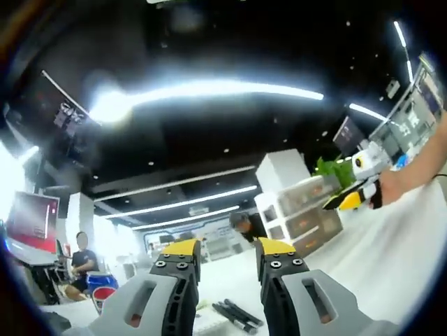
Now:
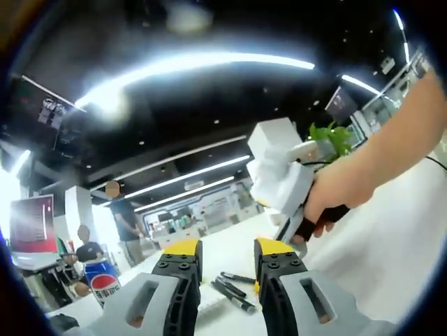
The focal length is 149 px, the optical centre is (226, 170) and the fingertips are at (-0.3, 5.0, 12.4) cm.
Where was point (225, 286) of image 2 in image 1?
[227, 311]
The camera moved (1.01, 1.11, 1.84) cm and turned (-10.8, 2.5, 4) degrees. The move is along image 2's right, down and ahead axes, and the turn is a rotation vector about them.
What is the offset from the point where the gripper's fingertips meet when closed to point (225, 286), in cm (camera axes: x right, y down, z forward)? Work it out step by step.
Same point in image 1: (227, 311)
Lens distortion: too large to triangulate
Depth ~ 19.6 cm
Right of the camera ~ -0.2 cm
Down from the camera ~ 19.7 cm
Offset = (right, down, depth) - fingertips = (-0.2, 19.7, 19.6) - (-0.3, 5.0, 12.4) = (0.1, 14.7, 7.2) cm
Between the fingers? no
